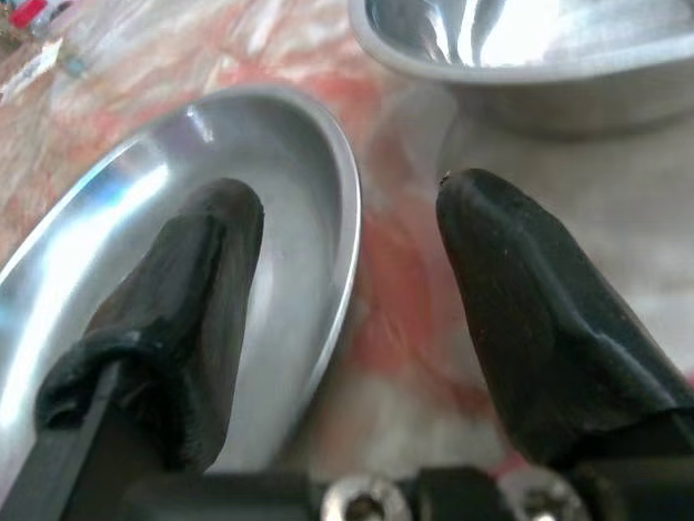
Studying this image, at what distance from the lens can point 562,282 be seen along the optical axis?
0.060 metres

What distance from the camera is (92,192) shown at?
22.2cm

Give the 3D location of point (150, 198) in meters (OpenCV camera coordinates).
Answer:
(-0.099, -0.031, 0.225)

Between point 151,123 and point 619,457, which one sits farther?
point 151,123

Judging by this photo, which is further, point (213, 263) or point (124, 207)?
point (124, 207)

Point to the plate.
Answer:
(134, 248)

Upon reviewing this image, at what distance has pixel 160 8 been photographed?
1.523 feet

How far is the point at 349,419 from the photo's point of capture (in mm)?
119

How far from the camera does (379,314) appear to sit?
133mm

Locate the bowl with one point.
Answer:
[524, 48]

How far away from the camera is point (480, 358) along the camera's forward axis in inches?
3.18

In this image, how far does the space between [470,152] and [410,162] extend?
2.2 cm

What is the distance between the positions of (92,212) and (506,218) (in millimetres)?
216

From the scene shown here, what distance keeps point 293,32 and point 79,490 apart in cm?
27.1

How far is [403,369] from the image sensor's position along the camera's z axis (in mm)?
119

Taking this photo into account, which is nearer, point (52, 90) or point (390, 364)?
point (390, 364)

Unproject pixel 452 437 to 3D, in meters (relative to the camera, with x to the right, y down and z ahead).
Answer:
(0.024, 0.041, 0.105)

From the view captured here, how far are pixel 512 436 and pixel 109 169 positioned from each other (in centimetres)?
22.2

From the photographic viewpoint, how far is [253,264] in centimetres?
8.9
